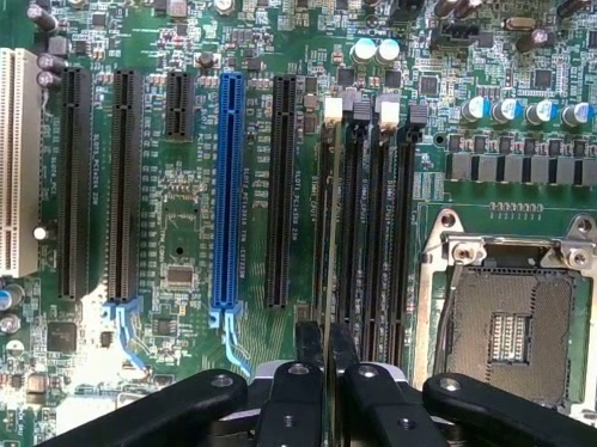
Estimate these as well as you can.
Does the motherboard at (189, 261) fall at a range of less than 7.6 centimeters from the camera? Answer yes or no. No
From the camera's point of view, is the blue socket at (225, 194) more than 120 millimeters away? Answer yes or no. Yes
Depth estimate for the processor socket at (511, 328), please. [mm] I'd say 194 millimeters.
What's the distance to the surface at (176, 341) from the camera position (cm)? About 18.9 centimeters from the camera.
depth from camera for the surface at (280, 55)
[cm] Its depth is about 18.3 centimeters.
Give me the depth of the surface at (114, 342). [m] The depth is 0.189 meters.
